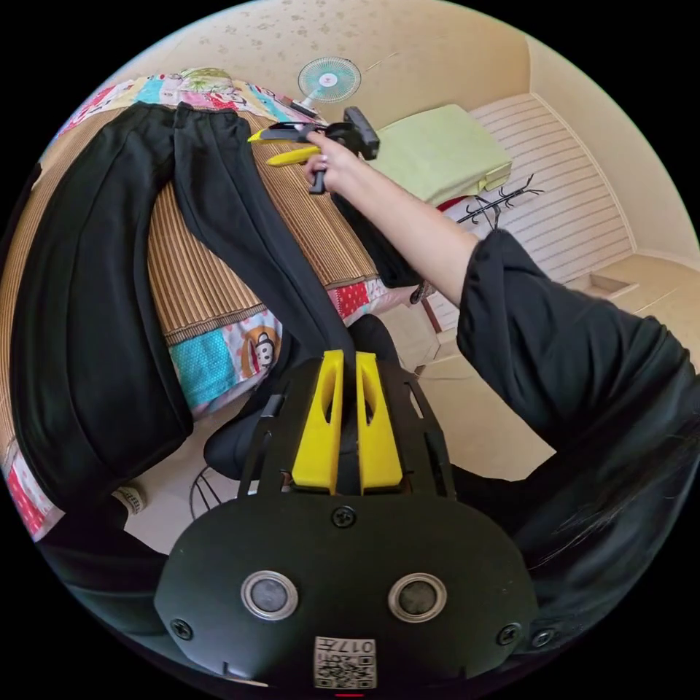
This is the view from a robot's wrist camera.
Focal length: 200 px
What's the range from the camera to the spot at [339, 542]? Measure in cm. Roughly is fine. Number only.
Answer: 4
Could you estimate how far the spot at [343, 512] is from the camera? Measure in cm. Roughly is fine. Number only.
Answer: 5
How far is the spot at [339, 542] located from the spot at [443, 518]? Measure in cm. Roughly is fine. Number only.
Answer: 3
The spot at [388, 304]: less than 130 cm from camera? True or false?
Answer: True
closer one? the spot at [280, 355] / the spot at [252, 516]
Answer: spot at [252, 516]
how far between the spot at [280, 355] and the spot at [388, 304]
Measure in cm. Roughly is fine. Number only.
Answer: 48
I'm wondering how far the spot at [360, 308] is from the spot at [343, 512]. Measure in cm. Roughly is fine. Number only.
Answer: 54
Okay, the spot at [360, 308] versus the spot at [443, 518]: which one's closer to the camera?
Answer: spot at [443, 518]
